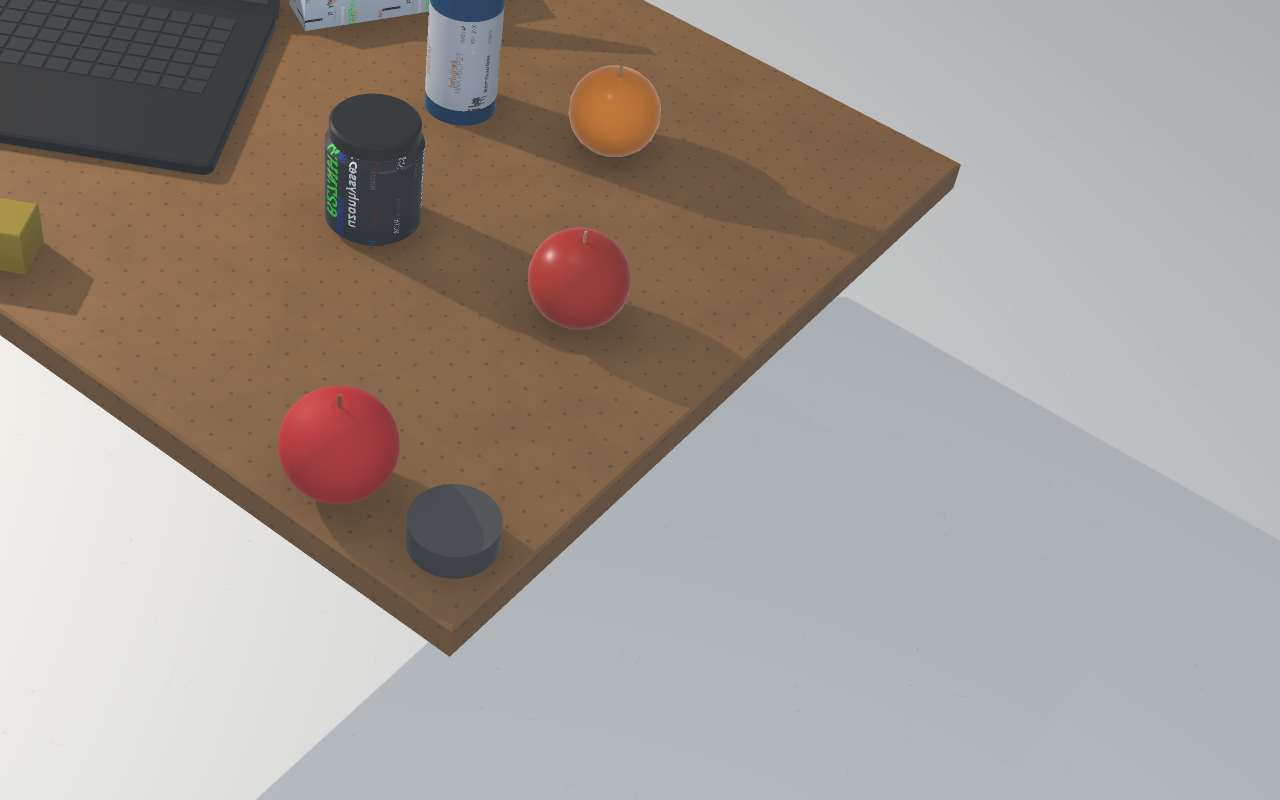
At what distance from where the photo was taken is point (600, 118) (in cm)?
140.6

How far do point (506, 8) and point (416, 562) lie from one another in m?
0.663

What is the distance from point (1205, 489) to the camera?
2.299 m

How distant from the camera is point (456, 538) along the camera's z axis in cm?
111.4

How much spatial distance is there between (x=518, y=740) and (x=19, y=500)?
664mm

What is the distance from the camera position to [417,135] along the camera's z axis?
1.286 m

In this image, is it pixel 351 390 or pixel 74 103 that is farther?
pixel 74 103

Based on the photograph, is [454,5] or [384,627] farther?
[384,627]

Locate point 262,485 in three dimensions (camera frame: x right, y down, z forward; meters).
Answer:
(-0.252, 0.057, 1.153)

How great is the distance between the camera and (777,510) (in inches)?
85.56

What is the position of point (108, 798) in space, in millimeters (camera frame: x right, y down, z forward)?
(-546, 409, 1774)

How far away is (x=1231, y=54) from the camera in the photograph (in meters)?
3.086

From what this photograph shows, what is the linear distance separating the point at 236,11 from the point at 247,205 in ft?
0.827

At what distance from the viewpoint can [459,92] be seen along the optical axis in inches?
56.48

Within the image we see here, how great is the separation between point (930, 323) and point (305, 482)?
1500 mm

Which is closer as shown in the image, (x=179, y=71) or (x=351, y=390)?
(x=351, y=390)

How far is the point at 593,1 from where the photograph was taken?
1620mm

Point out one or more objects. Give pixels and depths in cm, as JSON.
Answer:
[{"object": "jar", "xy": [374, 169], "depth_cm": 127.8}]
